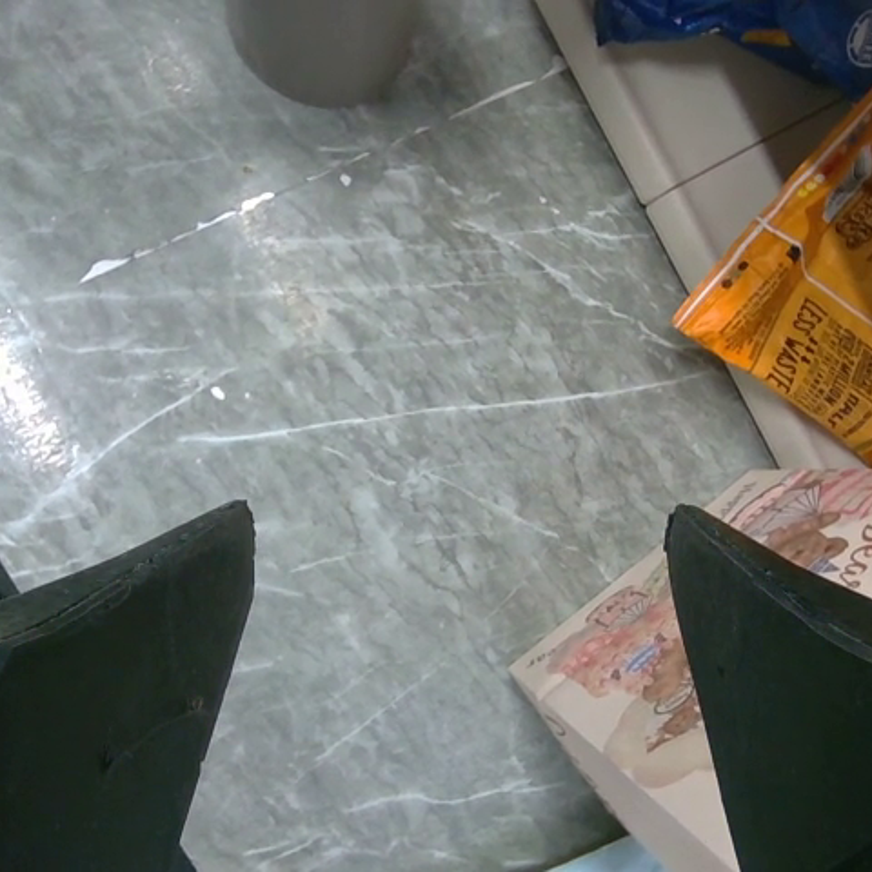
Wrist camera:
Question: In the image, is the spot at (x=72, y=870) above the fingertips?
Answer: no

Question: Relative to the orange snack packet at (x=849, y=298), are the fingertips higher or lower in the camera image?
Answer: lower

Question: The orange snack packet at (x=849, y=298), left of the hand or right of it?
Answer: right

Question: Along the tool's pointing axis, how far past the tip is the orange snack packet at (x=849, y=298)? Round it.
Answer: around 0.26 m

